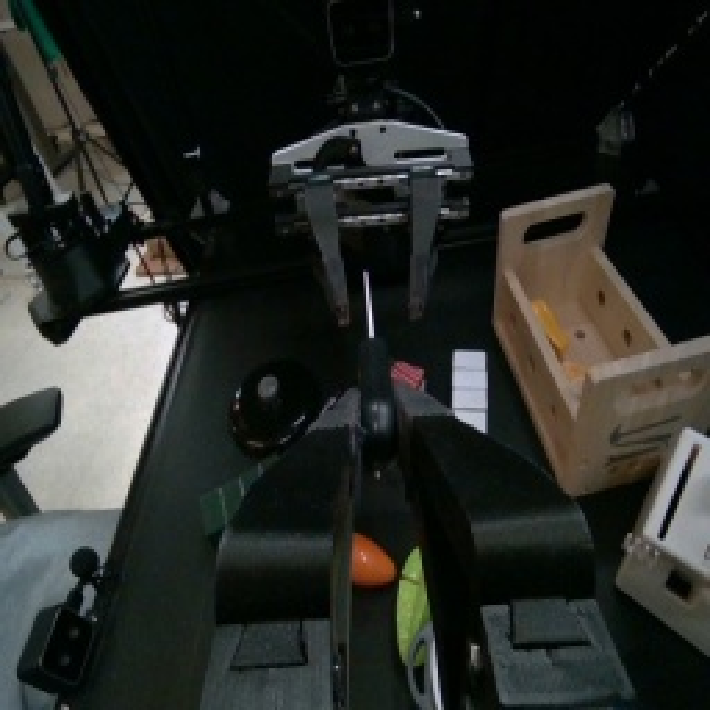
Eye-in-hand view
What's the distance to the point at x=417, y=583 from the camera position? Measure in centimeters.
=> 35.7
